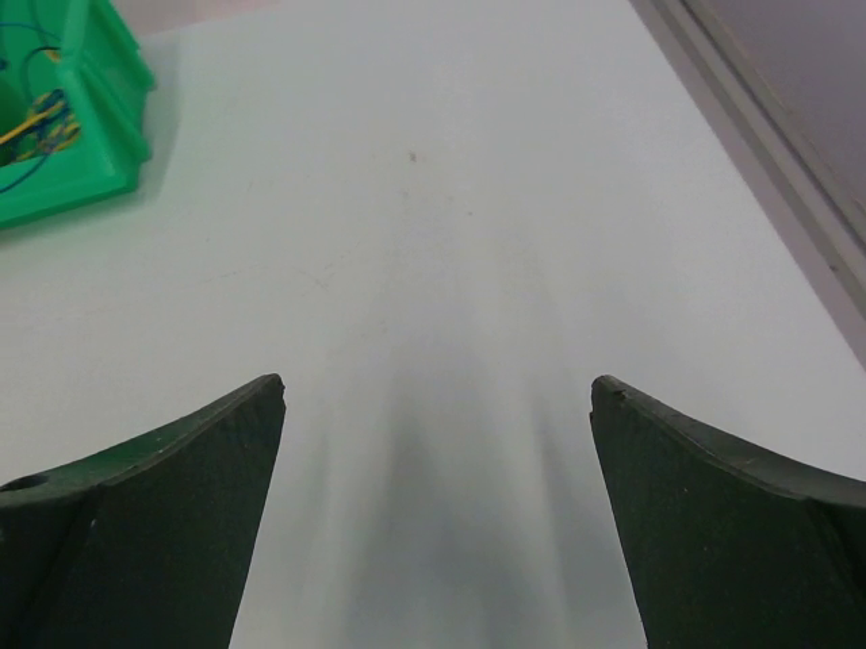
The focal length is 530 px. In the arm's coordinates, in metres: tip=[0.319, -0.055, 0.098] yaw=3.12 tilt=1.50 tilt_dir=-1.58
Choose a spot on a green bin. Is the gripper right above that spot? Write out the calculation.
Green bin: at (98, 66)
Where the gripper would land: (469, 484)
Offset right in the picture ≈ -0.211 m
Offset up in the picture ≈ 0.243 m
Picture right, in the arm's axes = (cos(yaw), sin(yaw)) = (cos(3.12), sin(3.12)) = (-1.000, 0.022)
Picture up, in the arm's axes = (-sin(yaw), cos(yaw)) = (-0.022, -1.000)
Move = offset right × picture right + offset up × picture up = -0.211 × (-1.000, 0.022) + 0.243 × (-0.022, -1.000) = (0.206, -0.248) m
Goal = tip + move = (0.319, -0.055) + (0.206, -0.248) = (0.525, -0.303) m
Distance to move = √(0.206² + (-0.248)²) = 0.322 m
Lined up (within 0.02 m)? 0.322 ≥ 0.02, so no
